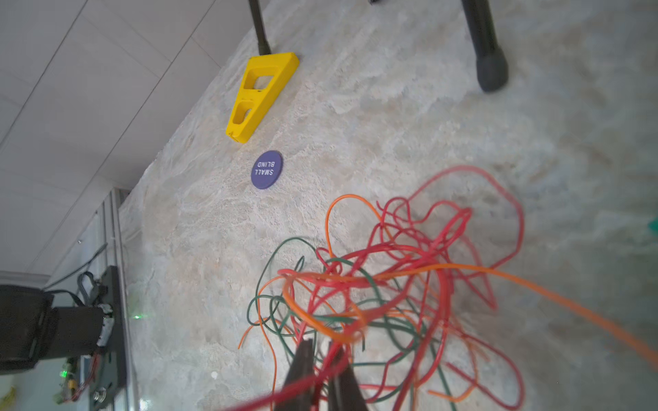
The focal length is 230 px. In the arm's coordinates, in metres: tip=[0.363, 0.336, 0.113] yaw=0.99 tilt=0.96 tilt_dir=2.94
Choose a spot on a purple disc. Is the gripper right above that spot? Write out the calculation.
Purple disc: pixel (266, 172)
Going straight down, the gripper lands at: (381, 337)
Offset right in the image ~ -0.126 m
Offset up in the image ~ 0.172 m
Image right, in the arm's axes = (cos(yaw), sin(yaw)) = (cos(0.99), sin(0.99)) = (0.549, 0.836)
Image up, in the arm's axes = (-sin(yaw), cos(yaw)) = (-0.836, 0.549)
Move = offset right * image right + offset up * image up = -0.126 * (0.549, 0.836) + 0.172 * (-0.836, 0.549) = (-0.213, -0.011) m
New position = tip + move = (0.363, 0.336) + (-0.213, -0.011) = (0.150, 0.325) m
Length of the move = sqrt((-0.213)**2 + (-0.011)**2) = 0.213 m
Lined up (within 0.02 m)? 0.213 >= 0.02, so no
